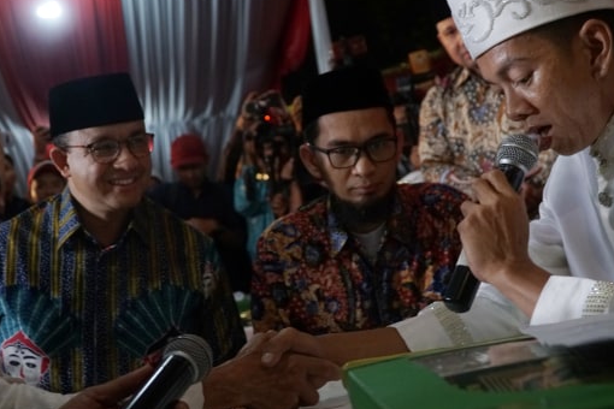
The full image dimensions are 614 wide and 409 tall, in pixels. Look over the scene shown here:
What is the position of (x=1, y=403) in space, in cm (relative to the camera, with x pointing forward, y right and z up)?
(167, -67, -44)

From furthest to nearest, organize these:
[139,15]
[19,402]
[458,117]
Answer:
[139,15]
[458,117]
[19,402]

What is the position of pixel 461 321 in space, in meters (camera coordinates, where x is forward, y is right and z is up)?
(1.95, 0.39, -0.30)

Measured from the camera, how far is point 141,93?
7.18 metres

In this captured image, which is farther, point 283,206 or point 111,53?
point 111,53

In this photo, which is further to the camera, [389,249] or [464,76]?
[464,76]

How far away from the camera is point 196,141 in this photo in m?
5.33

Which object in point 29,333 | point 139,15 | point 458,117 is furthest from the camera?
point 139,15

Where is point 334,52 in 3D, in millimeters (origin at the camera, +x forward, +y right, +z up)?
(5736, 199, 1125)

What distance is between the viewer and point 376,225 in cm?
266

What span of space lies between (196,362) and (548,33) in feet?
3.58

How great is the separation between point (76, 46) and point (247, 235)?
3082 mm

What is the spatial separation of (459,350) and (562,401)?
0.31 metres

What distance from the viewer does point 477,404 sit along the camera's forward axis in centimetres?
80

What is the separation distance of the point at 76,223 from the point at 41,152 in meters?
3.39

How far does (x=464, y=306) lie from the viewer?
159cm

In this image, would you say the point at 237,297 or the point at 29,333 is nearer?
the point at 29,333

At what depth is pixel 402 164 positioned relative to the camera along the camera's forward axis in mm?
5007

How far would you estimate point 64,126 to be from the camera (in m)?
2.75

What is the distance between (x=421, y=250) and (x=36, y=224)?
1.36 meters

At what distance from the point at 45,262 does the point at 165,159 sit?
5.12 metres

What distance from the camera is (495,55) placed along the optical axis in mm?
1801

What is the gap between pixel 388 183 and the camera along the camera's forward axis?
266 cm
